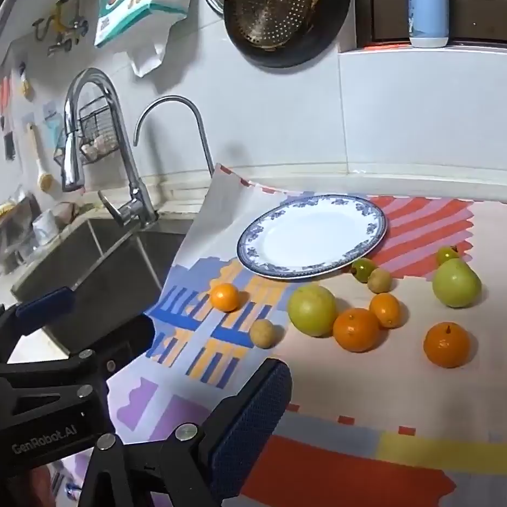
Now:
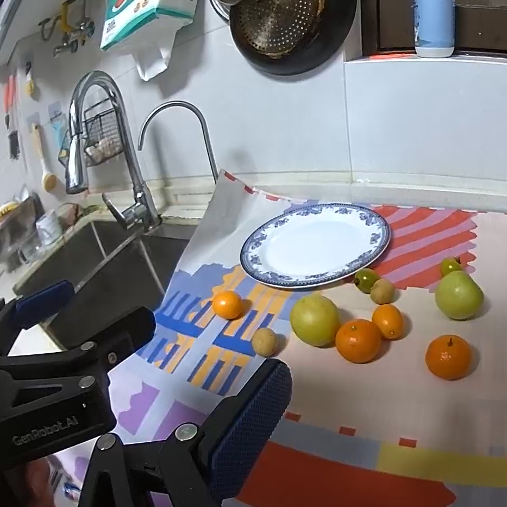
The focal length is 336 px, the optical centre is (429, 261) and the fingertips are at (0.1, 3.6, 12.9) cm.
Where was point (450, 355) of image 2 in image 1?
[448, 343]
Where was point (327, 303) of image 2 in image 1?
[325, 293]
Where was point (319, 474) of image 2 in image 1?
[318, 464]
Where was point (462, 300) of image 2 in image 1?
[459, 288]
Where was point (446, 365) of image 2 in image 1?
[444, 353]
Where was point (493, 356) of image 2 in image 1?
[490, 343]
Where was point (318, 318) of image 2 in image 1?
[316, 308]
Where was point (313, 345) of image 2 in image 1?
[311, 335]
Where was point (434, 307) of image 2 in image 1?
[432, 295]
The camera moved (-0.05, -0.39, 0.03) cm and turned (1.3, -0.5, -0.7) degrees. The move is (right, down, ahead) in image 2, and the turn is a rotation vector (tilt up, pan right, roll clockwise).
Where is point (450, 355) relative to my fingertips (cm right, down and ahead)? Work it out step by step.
Match in image 1: (448, 343)
Lens distortion: small
Corrected for the turn = (448, 343) rotated by (-1.3, 0.5, 0.7) degrees = (450, 351)
Parallax in y = 351 - 355 = -4 px, too small to triangulate
Estimated depth ~ 27.2 cm
Right of the camera ~ 1.7 cm
Down from the camera ~ 7.9 cm
From the fingertips = (right, down, depth) - fingertips = (1.7, 7.9, 27.2) - (0.1, 3.6, 12.9) = (1.6, 4.3, 14.3) cm
Between the fingers? no
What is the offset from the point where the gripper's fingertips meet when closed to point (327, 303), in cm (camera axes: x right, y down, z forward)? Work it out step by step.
Match in image 1: (325, 293)
Lens distortion: small
Corrected for the turn = (325, 293) rotated by (-1.3, 0.5, 0.7) degrees = (328, 299)
Parallax in y = 299 - 303 = -4 px, too small to triangulate
Estimated depth ~ 30.8 cm
Right of the camera ~ -9.7 cm
Down from the camera ~ 4.0 cm
From the fingertips = (right, down, depth) - fingertips = (-9.7, 4.0, 30.8) - (0.1, 3.6, 12.9) = (-9.8, 0.4, 17.9) cm
Between the fingers? no
